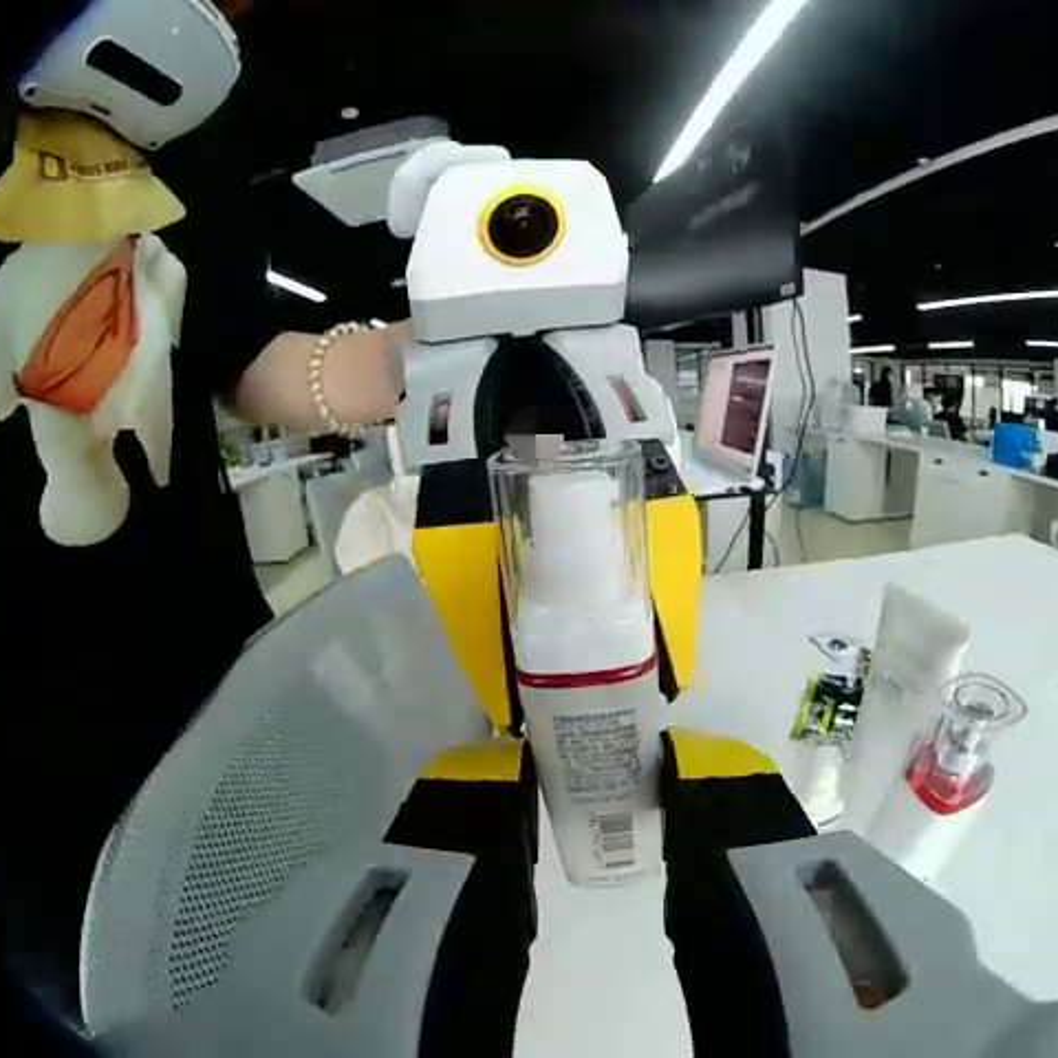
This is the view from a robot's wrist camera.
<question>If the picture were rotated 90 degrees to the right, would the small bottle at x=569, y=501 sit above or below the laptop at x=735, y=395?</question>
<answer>Above</answer>
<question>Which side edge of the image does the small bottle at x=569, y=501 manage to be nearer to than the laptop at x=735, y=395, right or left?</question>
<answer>Left</answer>
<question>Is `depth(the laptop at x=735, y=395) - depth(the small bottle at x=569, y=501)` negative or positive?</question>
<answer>Positive</answer>
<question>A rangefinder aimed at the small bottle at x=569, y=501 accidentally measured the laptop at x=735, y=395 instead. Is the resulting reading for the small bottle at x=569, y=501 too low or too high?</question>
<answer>Too high</answer>
